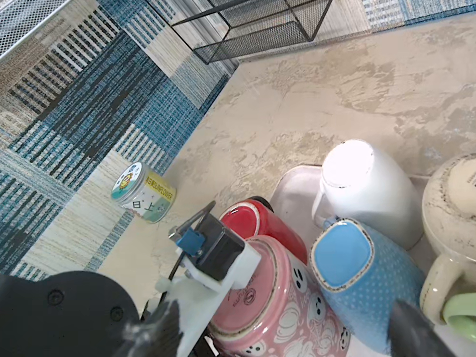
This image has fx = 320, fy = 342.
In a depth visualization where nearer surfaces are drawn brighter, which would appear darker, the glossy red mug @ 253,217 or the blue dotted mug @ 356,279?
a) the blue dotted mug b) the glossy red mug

b)

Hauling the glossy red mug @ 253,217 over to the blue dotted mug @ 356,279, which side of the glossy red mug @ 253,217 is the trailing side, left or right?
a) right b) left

b)

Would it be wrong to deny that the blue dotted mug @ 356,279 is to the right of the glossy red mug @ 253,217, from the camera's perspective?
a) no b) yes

b)

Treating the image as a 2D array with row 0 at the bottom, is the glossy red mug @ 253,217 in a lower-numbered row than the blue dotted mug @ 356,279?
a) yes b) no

b)

